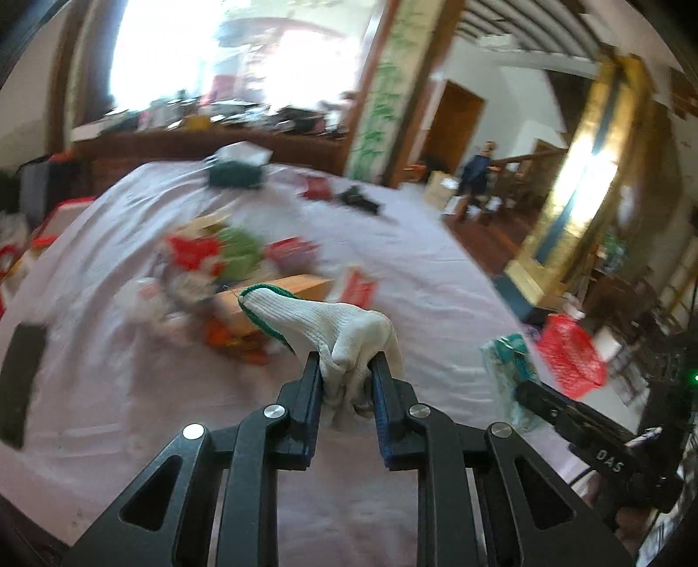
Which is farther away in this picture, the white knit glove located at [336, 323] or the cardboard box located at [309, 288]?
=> The cardboard box.
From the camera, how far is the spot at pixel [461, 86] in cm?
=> 343.7 cm.
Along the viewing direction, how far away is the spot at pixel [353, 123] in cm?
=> 86.9 cm.
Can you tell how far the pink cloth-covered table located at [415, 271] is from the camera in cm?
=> 46.8 cm.
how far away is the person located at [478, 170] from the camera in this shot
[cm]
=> 252.0 cm.
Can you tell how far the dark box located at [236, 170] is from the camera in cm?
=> 54.0 cm.
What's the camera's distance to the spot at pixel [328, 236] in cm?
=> 48.4 cm.
